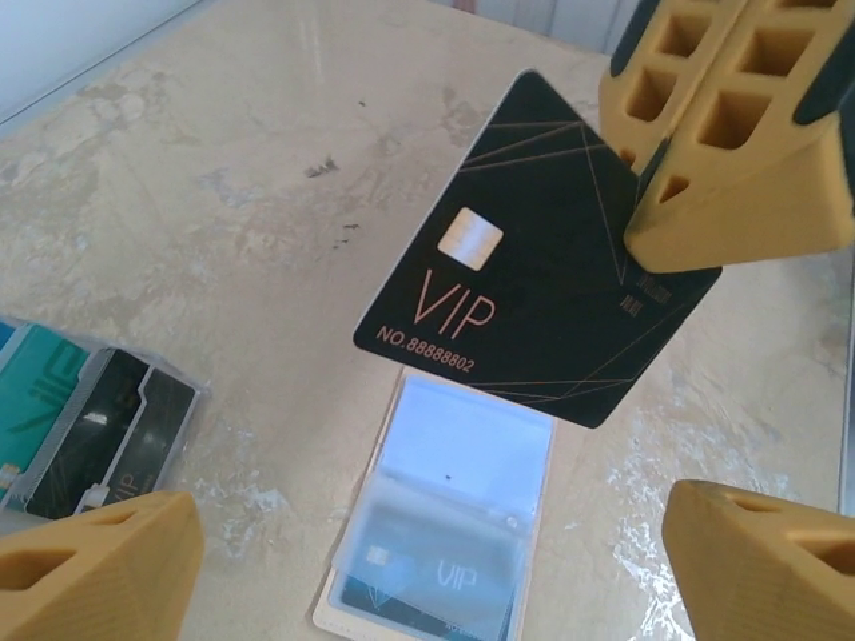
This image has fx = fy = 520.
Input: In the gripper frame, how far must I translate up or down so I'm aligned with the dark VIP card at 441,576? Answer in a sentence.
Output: The dark VIP card at 441,576 is 17.5 centimetres down.
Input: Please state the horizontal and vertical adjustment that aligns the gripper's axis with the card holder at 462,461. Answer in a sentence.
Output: The in-plane displacement from the gripper axis to the card holder at 462,461 amounts to 2.2 centimetres to the right and 14.4 centimetres down.
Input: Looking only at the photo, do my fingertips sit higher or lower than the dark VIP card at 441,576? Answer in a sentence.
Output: In the photo, the fingertips appear higher than the dark VIP card at 441,576.
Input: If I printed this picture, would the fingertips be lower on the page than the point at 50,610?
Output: No.
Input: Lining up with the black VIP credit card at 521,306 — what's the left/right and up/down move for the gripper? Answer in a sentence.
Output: Correction is 1.9 centimetres to the right and 2.8 centimetres up.
